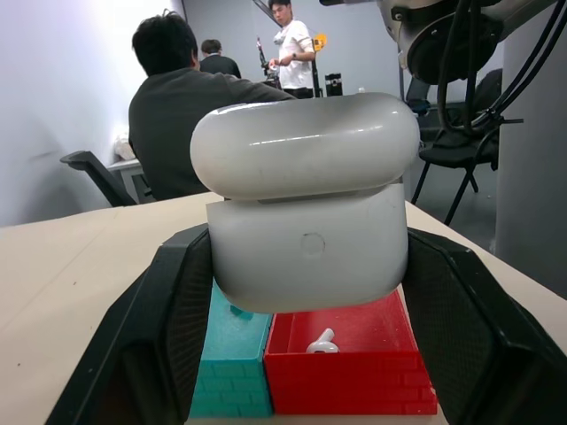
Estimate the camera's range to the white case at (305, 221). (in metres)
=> 0.083
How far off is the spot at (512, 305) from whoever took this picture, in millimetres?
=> 62
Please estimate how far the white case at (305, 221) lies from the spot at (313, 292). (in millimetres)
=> 18
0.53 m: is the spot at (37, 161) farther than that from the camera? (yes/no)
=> Yes
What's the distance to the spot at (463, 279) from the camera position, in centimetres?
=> 6.7
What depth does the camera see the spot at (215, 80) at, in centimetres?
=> 99.4
